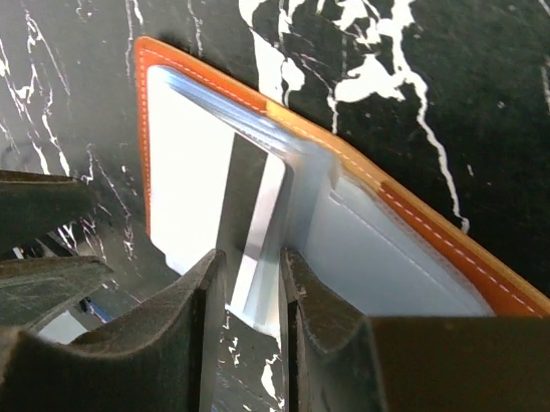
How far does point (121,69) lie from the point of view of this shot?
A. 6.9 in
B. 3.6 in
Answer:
A
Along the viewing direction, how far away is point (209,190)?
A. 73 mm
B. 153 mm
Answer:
B
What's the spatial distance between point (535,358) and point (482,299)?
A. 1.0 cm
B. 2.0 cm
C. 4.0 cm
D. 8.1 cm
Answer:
D
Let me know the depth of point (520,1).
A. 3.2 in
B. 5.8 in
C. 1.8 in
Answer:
A
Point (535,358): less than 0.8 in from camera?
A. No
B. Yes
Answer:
A
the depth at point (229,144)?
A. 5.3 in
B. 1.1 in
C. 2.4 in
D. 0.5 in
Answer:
A
